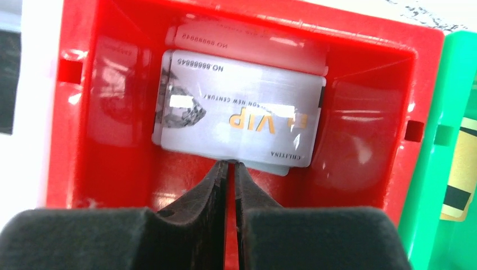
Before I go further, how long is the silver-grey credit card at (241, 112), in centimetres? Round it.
close to 9cm
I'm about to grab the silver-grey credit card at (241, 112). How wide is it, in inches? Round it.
Looks like 2in.
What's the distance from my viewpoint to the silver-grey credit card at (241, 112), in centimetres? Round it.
The camera is 14cm from the silver-grey credit card at (241, 112).
